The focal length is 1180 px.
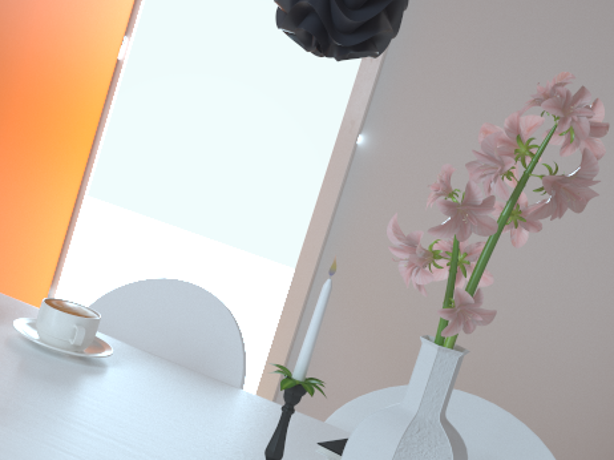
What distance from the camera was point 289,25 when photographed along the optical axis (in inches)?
61.6

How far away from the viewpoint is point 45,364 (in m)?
1.66

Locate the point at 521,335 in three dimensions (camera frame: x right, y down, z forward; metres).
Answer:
(0.69, 0.34, 4.00)

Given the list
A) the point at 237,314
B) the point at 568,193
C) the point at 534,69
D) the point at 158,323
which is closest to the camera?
the point at 568,193

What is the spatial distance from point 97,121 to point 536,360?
5.70 feet

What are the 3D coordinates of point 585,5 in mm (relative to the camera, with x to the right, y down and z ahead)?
(885, -722, 3932)

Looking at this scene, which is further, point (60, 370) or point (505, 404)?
point (505, 404)

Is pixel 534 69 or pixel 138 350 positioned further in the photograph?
pixel 534 69

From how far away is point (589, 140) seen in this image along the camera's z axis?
4.56 ft

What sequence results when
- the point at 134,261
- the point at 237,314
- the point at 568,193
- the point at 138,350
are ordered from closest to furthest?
the point at 568,193 < the point at 138,350 < the point at 237,314 < the point at 134,261

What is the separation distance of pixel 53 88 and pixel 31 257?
0.64 m

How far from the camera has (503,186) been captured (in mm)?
1358

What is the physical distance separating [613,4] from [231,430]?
2696mm

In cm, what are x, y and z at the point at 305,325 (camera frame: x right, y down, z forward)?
(-1, 33, 418)

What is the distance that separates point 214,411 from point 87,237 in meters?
13.2

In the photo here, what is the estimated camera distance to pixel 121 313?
7.10 feet

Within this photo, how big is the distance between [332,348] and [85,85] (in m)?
1.27

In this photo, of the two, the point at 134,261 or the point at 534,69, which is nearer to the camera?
the point at 534,69

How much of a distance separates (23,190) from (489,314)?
2.84 m

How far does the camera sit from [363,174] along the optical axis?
4.12 metres

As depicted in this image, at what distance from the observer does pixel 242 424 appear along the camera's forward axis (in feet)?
5.56

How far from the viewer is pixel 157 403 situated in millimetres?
1655

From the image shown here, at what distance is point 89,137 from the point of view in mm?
4265
